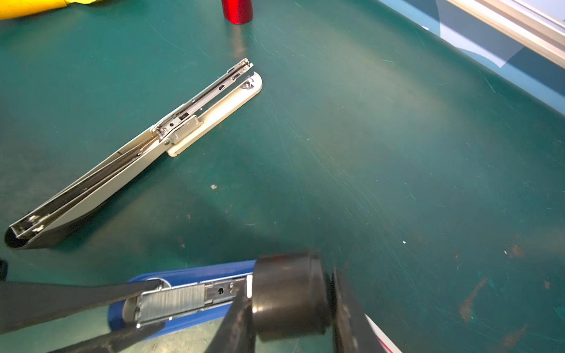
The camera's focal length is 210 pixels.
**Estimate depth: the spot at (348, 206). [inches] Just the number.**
9.7

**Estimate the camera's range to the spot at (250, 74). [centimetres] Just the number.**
29.3

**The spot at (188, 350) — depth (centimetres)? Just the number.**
19.2

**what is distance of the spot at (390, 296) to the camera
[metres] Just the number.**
0.221

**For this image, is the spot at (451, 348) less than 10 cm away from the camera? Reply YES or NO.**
NO.

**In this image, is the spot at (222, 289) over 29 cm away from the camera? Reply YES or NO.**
NO.

